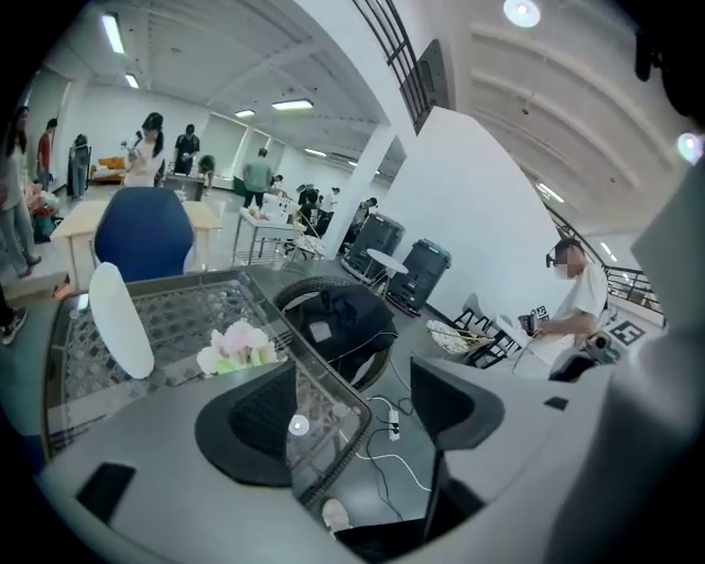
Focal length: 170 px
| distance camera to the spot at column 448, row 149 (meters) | 2.3 |
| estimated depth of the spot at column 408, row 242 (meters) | 3.0 |
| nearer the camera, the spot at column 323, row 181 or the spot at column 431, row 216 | spot at column 431, row 216 |
